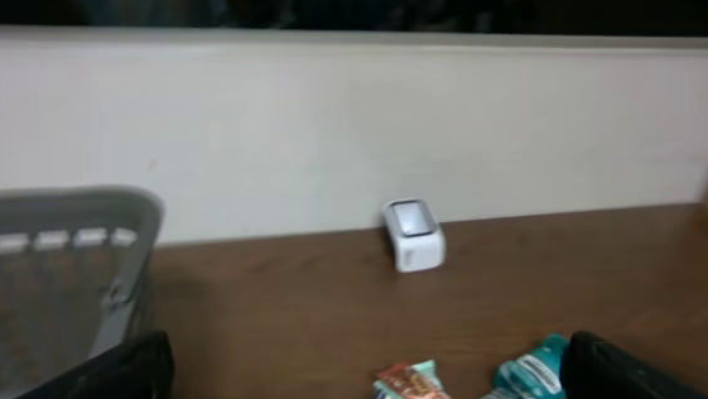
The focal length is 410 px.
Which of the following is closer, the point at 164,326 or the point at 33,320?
the point at 33,320

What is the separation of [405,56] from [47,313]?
61.4 cm

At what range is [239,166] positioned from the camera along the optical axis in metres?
0.74

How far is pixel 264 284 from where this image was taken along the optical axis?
2.285 feet

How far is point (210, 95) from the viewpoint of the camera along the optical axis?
675 millimetres

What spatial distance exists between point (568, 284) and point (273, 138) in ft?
1.94

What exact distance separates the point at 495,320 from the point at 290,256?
0.37 m

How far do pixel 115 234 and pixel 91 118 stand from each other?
13.74 inches

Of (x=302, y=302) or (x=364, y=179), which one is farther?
(x=364, y=179)

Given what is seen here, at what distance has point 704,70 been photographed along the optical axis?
2.698 feet

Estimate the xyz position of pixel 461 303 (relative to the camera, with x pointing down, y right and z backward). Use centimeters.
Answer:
(17.3, 17.9, -67.4)

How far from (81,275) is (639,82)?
990mm

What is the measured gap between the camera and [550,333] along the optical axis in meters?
0.62

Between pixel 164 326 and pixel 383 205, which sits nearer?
pixel 164 326

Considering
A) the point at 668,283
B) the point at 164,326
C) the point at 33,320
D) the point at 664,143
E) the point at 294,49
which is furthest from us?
the point at 664,143

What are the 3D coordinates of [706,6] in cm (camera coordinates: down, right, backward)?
(-39.9, 72.9, -83.0)

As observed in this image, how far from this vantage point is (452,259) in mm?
773

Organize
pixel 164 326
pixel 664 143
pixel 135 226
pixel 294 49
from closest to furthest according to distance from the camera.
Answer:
pixel 135 226
pixel 164 326
pixel 294 49
pixel 664 143

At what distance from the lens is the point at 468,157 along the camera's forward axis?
819 millimetres

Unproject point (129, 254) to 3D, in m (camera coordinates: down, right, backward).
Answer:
(0.043, -0.174, -0.319)

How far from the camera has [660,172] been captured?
3.062 ft

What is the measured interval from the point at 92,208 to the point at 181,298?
307 millimetres

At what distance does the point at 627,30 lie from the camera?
820 mm
